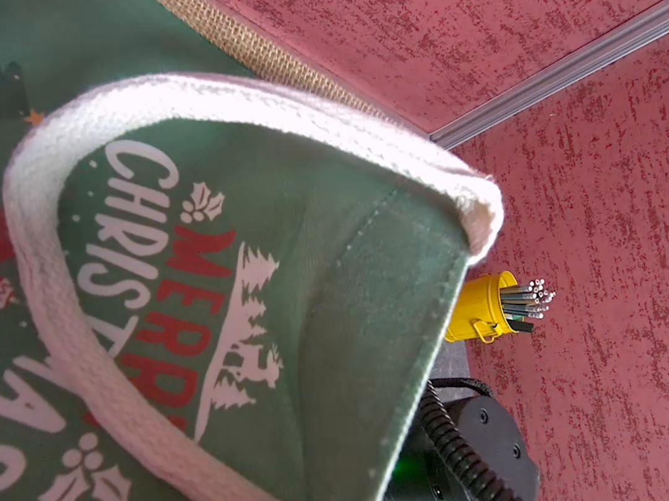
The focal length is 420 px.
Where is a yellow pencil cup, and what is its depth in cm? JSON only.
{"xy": [479, 322], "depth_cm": 66.0}
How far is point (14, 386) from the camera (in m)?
0.127
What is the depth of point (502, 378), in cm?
77.8
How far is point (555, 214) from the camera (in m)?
0.725
